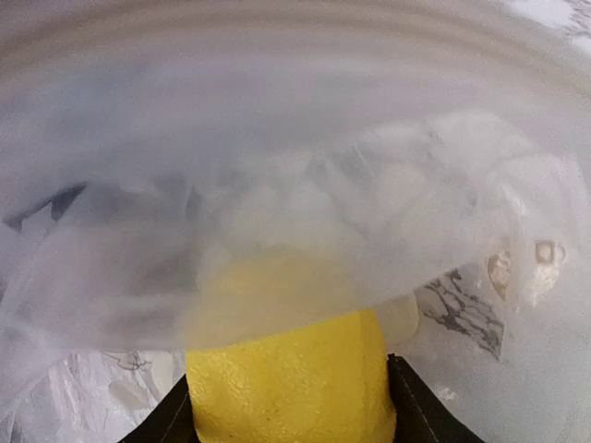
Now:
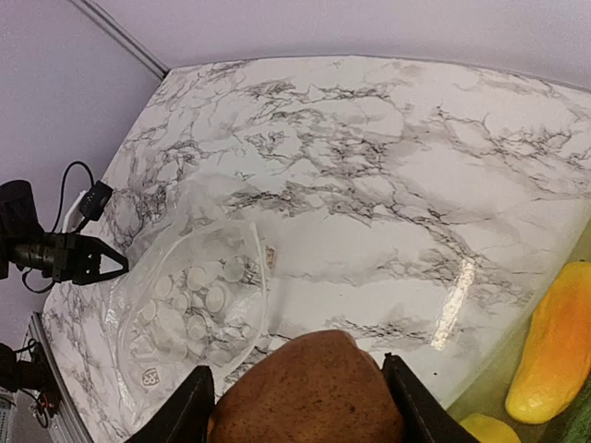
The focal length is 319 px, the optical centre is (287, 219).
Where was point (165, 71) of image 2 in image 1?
out of view
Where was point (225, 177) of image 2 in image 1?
[385, 40]
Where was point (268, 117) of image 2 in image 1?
out of view
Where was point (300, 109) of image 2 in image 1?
out of view
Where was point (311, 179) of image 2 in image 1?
out of view
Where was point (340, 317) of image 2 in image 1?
out of view
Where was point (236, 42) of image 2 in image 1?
out of view
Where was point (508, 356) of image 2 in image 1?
out of view
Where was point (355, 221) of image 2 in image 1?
out of view
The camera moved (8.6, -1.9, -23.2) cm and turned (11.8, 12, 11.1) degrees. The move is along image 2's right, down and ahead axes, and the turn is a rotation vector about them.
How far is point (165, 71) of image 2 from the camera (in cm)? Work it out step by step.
In image 1: out of view, so can't triangulate
Estimated depth ≈ 73.7 cm
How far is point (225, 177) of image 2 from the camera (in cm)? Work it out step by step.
In image 1: (385, 40)
Lens distortion: too large to triangulate
Estimated depth ≈ 41.9 cm
